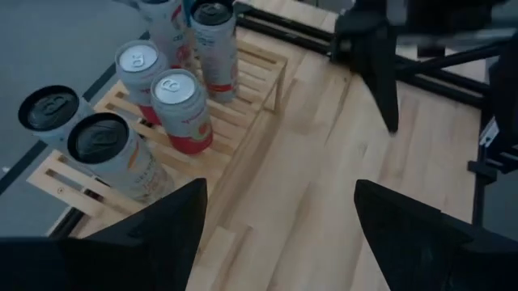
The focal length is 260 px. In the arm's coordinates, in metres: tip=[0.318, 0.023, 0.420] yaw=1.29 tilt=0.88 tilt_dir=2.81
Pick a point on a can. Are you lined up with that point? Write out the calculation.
Can: pixel (179, 92)
Going straight down, the gripper lands at: (253, 275)
Offset right in the picture ≈ -0.098 m
Offset up in the picture ≈ 0.170 m
Picture right, in the arm's axes = (cos(yaw), sin(yaw)) = (cos(1.29), sin(1.29)) = (0.277, 0.961)
Picture up, in the arm's axes = (-sin(yaw), cos(yaw)) = (-0.961, 0.277)
Move = offset right × picture right + offset up × picture up = -0.098 × (0.277, 0.961) + 0.170 × (-0.961, 0.277) = (-0.191, -0.047) m
Target = tip + move = (0.318, 0.023) + (-0.191, -0.047) = (0.127, -0.024) m
Distance to move = √((-0.191)² + (-0.047)²) = 0.197 m
Lined up (within 0.02 m)? 0.197 ≥ 0.02, so no
